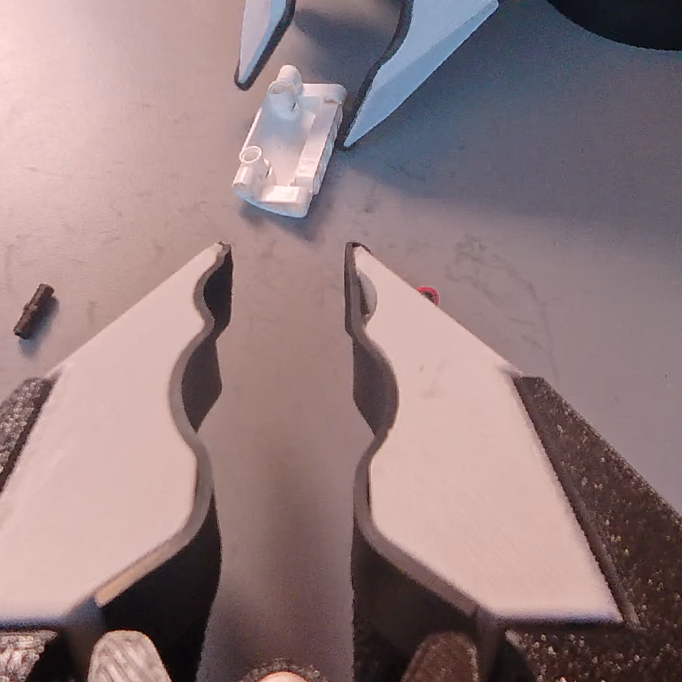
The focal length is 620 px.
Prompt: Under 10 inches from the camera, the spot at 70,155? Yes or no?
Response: yes

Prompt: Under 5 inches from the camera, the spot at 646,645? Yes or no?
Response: yes

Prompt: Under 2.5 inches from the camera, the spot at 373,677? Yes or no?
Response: no

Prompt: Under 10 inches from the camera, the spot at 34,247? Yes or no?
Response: yes

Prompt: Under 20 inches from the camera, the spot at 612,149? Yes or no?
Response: yes

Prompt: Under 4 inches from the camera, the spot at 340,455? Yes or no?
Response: no

